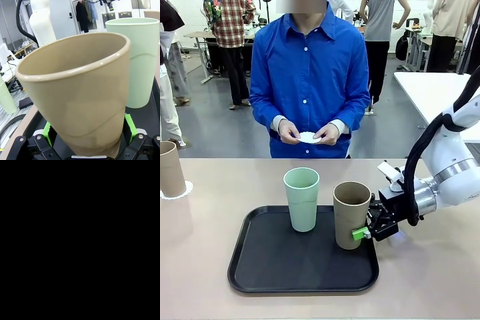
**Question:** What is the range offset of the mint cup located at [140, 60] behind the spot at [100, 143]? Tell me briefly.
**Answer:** 66 mm farther.

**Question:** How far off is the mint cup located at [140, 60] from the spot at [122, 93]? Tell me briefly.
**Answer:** Just about 107 mm.

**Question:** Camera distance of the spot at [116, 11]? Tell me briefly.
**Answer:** The spot at [116, 11] sits about 3167 mm away.

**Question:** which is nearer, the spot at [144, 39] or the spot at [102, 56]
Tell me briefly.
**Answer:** The spot at [102, 56] is in front.

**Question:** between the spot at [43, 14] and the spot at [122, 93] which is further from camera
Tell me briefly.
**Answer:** the spot at [43, 14]

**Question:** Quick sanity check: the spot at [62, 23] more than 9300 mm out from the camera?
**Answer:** No.

